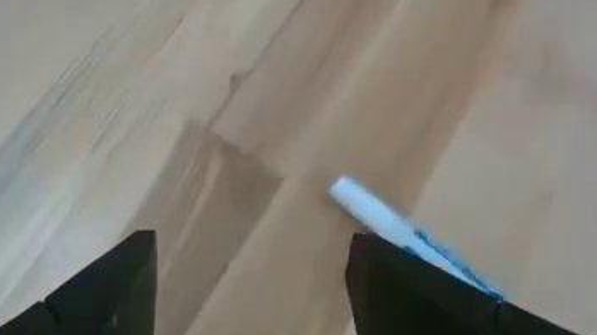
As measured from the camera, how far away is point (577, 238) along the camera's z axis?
0.722 ft

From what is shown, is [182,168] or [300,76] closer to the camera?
[182,168]

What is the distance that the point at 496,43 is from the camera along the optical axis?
0.239 m

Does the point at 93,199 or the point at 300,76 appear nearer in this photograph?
the point at 93,199

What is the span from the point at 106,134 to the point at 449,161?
12.6 cm

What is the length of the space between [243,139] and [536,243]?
0.366ft

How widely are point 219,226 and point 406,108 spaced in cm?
8.5

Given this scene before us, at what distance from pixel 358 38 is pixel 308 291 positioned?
0.101m

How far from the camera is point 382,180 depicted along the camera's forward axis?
8.17 inches

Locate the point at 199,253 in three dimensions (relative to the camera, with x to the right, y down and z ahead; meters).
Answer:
(-0.033, 0.029, 0.182)

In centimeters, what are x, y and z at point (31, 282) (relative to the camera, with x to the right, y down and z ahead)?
(-8.5, 3.7, 16.6)

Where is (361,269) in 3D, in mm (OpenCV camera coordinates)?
(11, 18, 102)

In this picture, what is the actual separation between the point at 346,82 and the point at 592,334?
12.2cm

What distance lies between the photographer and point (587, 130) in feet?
0.774

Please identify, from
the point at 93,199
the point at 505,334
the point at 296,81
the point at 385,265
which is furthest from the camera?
the point at 296,81

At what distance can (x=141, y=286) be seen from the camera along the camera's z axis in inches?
3.28

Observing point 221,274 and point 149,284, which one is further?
point 221,274

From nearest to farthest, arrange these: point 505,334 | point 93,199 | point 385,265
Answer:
1. point 505,334
2. point 385,265
3. point 93,199

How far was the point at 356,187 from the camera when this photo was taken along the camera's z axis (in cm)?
19.5

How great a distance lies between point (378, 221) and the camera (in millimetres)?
194

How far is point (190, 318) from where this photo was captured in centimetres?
17.6

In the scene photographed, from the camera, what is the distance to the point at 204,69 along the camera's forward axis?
0.667ft

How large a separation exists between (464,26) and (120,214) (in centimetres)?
15.7
